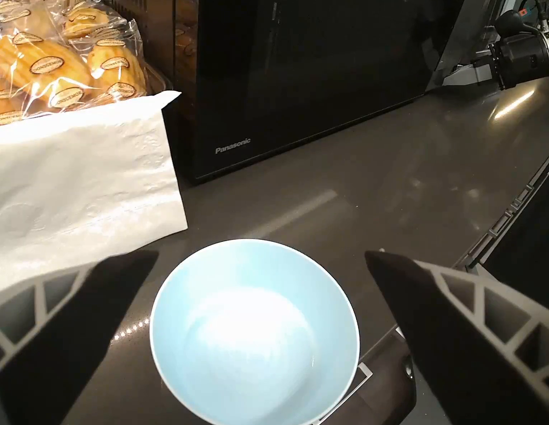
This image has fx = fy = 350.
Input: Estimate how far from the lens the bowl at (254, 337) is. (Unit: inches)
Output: about 9.5in
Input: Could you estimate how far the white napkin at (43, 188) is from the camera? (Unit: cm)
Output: about 20.9cm
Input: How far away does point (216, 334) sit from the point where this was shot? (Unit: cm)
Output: about 23.9cm
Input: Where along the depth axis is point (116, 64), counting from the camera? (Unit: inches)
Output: about 10.0in
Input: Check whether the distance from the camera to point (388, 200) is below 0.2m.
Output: no
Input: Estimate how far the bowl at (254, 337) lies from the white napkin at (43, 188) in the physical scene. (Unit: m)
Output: about 0.170m
